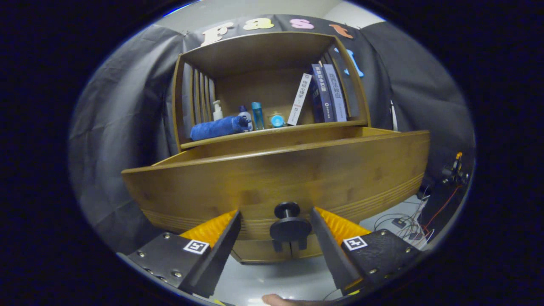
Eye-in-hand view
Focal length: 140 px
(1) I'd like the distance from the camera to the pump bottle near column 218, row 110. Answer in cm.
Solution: around 53.9 centimeters
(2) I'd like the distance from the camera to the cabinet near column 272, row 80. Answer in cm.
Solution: around 60.5 centimeters
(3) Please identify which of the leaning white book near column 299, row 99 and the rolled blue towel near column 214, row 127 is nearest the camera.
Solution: the rolled blue towel
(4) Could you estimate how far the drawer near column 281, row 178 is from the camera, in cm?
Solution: around 12.9 centimeters
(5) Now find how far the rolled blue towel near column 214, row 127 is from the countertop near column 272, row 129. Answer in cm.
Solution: around 17.2 centimeters
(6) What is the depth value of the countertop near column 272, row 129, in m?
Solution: around 0.322 meters
